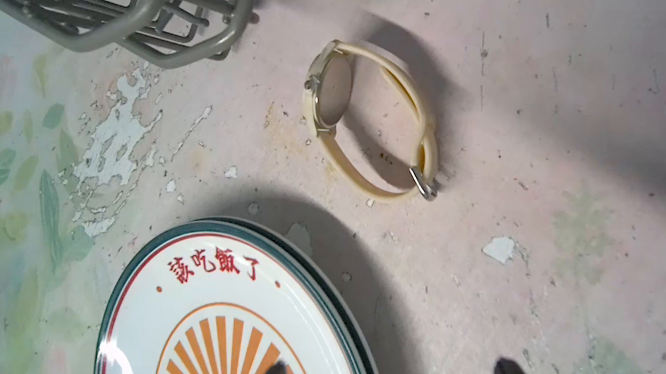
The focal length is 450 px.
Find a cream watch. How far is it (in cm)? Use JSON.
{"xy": [328, 87], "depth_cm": 19.1}
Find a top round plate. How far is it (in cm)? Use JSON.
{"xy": [217, 308], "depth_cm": 22.4}
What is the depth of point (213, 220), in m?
0.220
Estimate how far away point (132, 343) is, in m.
0.241
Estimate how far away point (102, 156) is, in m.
0.293
